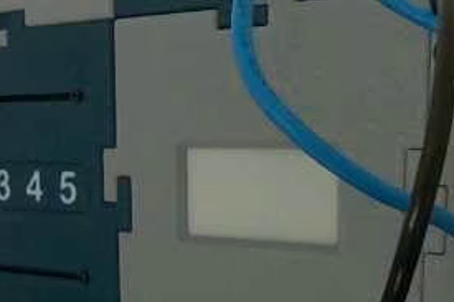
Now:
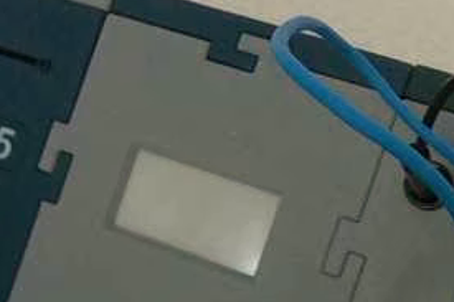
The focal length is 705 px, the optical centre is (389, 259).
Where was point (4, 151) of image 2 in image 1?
[71, 194]
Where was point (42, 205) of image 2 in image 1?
[120, 236]
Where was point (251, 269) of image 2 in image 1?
[332, 238]
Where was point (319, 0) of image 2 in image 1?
out of view
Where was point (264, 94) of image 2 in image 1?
[288, 41]
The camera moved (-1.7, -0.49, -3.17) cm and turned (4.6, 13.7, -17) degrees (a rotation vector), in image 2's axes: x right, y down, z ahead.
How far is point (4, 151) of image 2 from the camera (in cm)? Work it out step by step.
Match in image 1: (71, 194)
Lens distortion: small
Corrected for the turn = (71, 194) rotated by (-4.6, -13.7, 17) degrees = (-122, 115)
Parallax in x = -122 - 4 = -126 px
Pixels from centre = -122 - 389 = -511 px
Depth = (focal length * move right - pixels from centre * move ahead) / parallax = (705 * (-1.7) - (-511) * (-3.17)) / (-126) = (-1198.5 - 1619.87) / (-126) = -2818.37 / (-126) = 22.4 cm
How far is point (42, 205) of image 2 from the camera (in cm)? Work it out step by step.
Match in image 1: (120, 236)
Lens distortion: small
Corrected for the turn = (120, 236) rotated by (-4.6, -13.7, 17) degrees = (-79, 178)
Parallax in x = -79 - 42 = -121 px
Pixels from centre = -79 - 389 = -468 px
Depth = (focal length * move right - pixels from centre * move ahead) / parallax = (705 * (-1.7) - (-468) * (-3.17)) / (-121) = (-1198.5 - 1483.56) / (-121) = -2682.06 / (-121) = 22.2 cm
